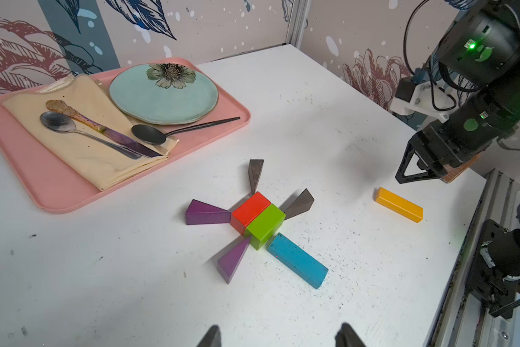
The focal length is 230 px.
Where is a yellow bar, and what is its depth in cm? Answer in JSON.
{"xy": [387, 198], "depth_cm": 45.0}
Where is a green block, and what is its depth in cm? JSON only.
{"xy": [267, 222], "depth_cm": 34.4}
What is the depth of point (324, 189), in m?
0.449
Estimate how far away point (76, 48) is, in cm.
43.5
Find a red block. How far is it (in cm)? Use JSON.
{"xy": [256, 204], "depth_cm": 35.8}
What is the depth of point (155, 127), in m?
0.428
